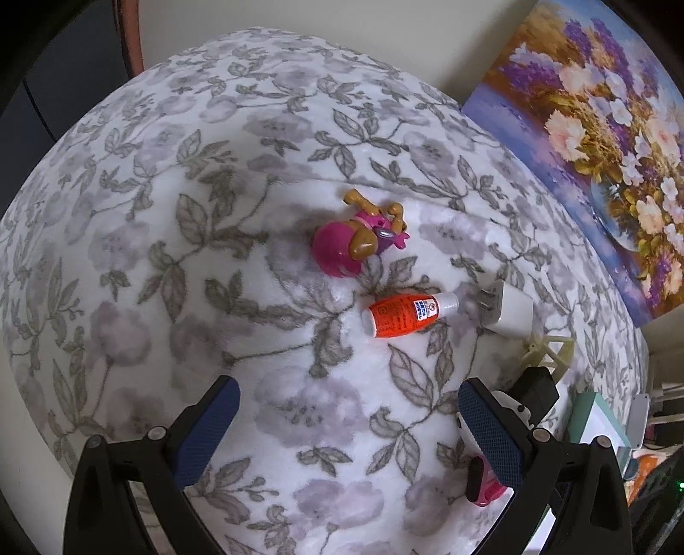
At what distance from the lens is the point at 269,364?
163 mm

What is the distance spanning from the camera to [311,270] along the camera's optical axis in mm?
185

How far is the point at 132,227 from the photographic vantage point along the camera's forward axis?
16.1 centimetres

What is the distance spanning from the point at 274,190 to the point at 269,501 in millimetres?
232

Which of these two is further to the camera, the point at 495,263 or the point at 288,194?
the point at 495,263

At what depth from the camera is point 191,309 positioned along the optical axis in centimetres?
15.9

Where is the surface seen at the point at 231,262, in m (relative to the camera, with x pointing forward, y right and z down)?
(0.174, -0.082, -0.027)

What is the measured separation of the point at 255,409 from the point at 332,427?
5.2 cm

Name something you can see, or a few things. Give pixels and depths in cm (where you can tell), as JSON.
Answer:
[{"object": "flower painting", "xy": [599, 128]}, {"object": "white plug adapter", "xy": [511, 314], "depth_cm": 18.6}, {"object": "orange bottle", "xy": [402, 317], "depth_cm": 17.1}]

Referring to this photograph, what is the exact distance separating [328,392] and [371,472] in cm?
6.8

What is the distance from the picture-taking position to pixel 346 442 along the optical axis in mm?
160

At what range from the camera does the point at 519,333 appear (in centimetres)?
18.9

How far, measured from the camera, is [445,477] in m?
0.165

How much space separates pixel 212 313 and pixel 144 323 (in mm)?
57

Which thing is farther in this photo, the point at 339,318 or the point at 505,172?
the point at 505,172

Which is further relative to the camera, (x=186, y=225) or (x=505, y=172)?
(x=505, y=172)

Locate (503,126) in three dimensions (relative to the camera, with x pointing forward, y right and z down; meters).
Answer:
(0.279, 0.239, -0.264)

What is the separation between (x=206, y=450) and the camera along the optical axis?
0.236ft
